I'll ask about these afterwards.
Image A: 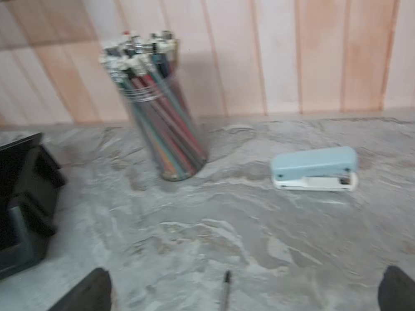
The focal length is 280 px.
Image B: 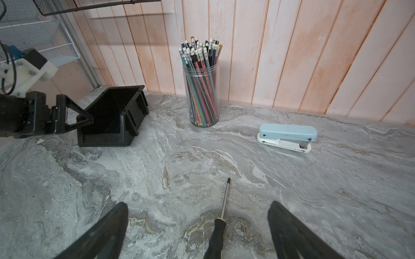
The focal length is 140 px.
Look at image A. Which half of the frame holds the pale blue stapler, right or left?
right

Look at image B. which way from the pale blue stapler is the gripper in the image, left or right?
left

